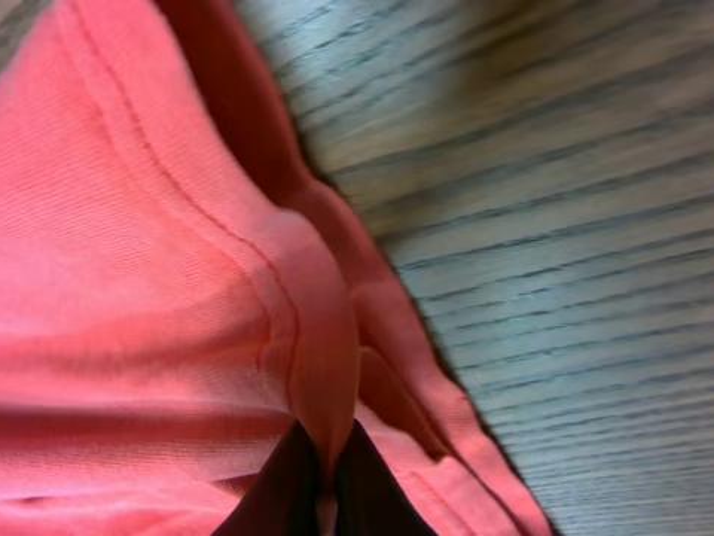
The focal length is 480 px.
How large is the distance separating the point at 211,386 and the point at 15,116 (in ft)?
0.25

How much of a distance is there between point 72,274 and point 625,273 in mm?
132

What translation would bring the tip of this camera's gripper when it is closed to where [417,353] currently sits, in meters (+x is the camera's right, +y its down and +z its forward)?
(0.022, -0.013, 0.030)

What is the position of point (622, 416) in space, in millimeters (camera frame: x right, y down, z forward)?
(68, 38, 127)

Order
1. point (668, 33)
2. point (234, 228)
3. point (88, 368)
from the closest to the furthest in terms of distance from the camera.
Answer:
point (668, 33)
point (234, 228)
point (88, 368)

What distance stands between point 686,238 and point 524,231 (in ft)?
0.10

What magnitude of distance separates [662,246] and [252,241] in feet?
0.29

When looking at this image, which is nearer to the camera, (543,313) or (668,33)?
(668,33)

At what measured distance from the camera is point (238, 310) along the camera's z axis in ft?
0.39

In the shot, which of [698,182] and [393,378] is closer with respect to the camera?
[698,182]

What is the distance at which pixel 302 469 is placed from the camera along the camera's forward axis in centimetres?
7.0

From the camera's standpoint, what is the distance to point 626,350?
0.384ft

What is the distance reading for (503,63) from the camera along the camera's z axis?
0.292ft

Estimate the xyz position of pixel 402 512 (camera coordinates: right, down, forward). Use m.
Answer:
(0.005, 0.030, 0.059)

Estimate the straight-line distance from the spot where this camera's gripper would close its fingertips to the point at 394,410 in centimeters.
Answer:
4.0

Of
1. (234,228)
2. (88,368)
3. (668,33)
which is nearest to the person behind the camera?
(668,33)

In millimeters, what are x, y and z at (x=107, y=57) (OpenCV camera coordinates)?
(-49, -41, 91)

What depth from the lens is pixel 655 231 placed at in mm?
101

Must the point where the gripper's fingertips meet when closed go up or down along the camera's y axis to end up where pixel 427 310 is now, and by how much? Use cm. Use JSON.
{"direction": "up", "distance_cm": 2.4}

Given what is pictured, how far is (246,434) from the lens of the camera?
0.13 m

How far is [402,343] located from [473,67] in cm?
6.6

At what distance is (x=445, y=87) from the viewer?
0.302ft

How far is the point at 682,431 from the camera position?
0.13 m

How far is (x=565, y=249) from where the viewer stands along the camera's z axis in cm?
10.6

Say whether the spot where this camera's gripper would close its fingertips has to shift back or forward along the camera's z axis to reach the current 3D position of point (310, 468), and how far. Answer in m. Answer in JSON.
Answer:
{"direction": "back", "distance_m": 0.022}

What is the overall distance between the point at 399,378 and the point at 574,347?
4.3 centimetres

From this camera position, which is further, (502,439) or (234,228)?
(502,439)
